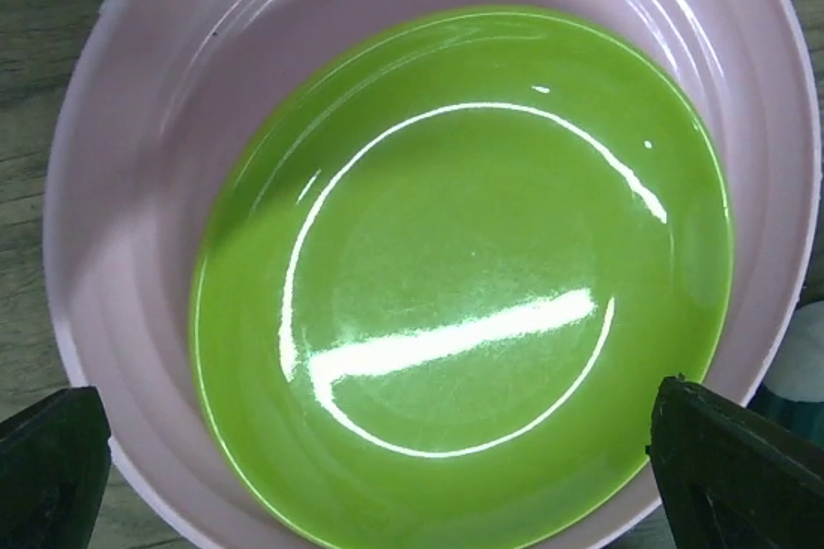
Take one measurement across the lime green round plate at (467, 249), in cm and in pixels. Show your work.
Actual size ~ 14.8 cm
Opposite edges: (296, 530), (621, 42)
Size in pixels = sqrt((621 - 296)**2 + (530 - 42)**2) = 586 px
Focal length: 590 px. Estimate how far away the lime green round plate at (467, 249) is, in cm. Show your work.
Distance = focal length * actual size / size in pixels = 590 * 14.8 / 586 = 14.9 cm
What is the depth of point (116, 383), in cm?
12.9
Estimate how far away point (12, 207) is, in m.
0.165
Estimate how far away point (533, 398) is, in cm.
17.6
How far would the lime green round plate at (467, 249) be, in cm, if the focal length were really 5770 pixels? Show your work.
Distance = focal length * actual size / size in pixels = 5770 * 14.8 / 586 = 145.7 cm
